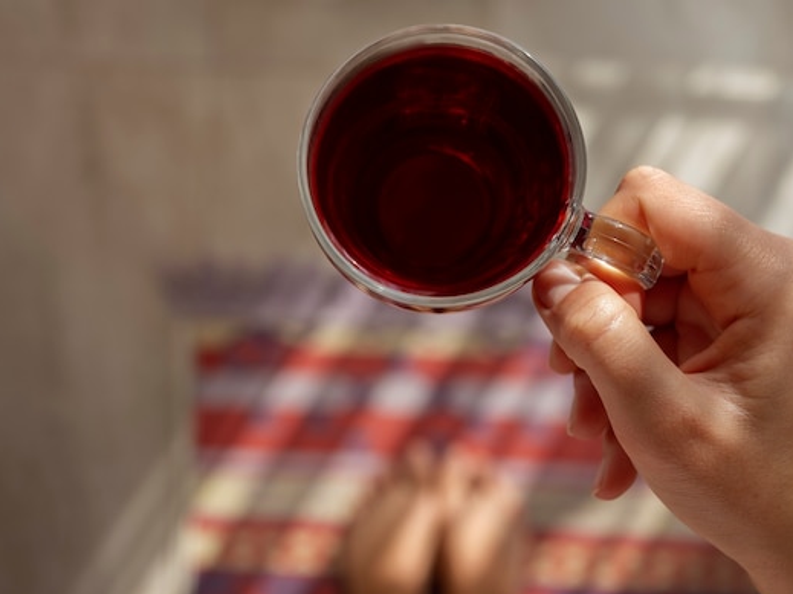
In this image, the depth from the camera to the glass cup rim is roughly 0.365 m.
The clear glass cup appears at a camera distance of 0.387 m.
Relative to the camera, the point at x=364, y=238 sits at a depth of 0.380 m.
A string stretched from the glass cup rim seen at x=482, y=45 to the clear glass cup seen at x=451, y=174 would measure 0.040 m.
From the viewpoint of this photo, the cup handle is 0.367 m away.
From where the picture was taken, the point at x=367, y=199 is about 0.384 m away.
